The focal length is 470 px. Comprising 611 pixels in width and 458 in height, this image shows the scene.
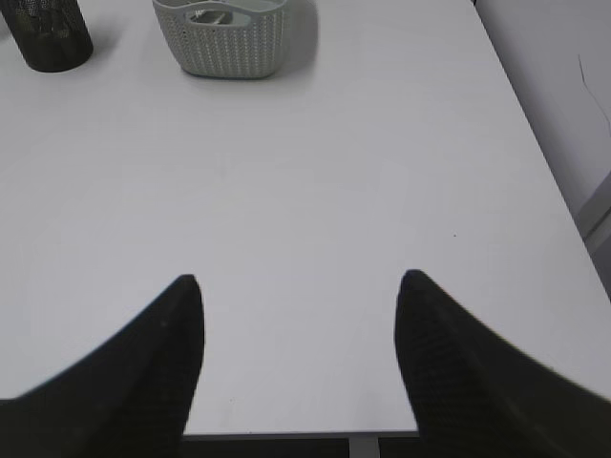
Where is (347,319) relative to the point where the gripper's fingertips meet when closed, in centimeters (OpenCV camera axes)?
(3.1, 5.6, 23.2)

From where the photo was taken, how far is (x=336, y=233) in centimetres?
40.0

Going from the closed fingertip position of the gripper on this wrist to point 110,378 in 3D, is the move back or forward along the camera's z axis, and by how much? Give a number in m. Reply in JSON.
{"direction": "back", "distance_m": 0.046}

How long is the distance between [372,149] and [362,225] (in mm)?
94

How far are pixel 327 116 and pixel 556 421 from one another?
1.467 feet

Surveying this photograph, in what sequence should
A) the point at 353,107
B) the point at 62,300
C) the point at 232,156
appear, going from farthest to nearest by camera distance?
the point at 353,107 → the point at 232,156 → the point at 62,300

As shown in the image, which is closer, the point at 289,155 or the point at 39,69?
the point at 289,155

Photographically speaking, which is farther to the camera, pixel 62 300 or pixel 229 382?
pixel 62 300

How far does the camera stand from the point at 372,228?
404 millimetres

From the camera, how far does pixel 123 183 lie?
43.0 centimetres

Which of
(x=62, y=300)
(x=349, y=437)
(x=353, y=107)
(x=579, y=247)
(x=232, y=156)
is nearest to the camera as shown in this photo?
(x=349, y=437)

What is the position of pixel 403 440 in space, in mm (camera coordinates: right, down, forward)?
(62, 149, 307)

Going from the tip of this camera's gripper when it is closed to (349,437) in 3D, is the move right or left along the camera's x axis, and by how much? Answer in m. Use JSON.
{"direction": "right", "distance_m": 0.029}

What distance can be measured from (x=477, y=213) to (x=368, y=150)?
4.69 inches

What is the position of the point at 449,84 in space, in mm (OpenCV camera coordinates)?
(158, -142, 524)

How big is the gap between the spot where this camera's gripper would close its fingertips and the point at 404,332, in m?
0.026

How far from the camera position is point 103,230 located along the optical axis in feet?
1.307

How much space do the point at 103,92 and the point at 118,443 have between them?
509mm

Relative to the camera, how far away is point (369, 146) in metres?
0.465

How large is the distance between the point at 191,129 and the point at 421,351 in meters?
0.415

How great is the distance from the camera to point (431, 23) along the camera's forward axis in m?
0.596

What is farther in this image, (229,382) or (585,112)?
(585,112)

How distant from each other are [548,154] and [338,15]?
0.306 m

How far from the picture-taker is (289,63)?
0.544 meters

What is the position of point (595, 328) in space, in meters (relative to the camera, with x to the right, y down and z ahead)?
(0.215, 0.088, 0.353)

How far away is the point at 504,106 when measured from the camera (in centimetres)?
50.4

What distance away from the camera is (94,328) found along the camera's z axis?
34.7 centimetres
